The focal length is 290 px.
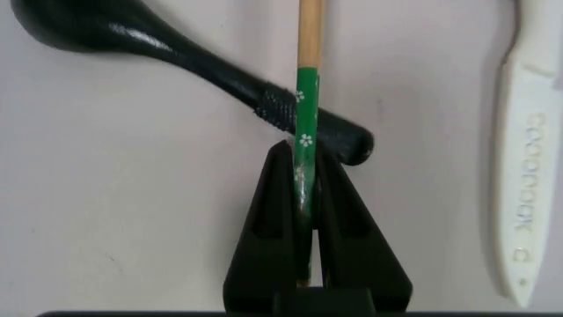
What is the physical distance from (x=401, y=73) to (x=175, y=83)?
0.12 meters

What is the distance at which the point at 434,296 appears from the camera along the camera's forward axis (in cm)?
15.7

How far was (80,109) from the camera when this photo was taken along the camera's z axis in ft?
0.49

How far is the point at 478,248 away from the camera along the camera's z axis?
160 millimetres

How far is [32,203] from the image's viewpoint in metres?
0.15

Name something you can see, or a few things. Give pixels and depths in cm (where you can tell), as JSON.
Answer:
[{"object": "chopstick", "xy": [307, 97]}, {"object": "white handle", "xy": [526, 176], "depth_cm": 15.1}]

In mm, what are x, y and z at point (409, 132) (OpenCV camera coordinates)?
(74, -14, 160)

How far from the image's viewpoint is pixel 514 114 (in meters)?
0.15

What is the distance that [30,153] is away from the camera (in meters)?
0.15

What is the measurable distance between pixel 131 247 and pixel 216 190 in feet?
0.17

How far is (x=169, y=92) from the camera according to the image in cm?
15.3

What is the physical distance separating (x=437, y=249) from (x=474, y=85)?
0.311 ft

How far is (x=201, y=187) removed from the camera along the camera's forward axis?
151mm

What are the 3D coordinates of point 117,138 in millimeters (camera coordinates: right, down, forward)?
(-85, -10, 150)

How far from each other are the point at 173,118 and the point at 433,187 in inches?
5.83
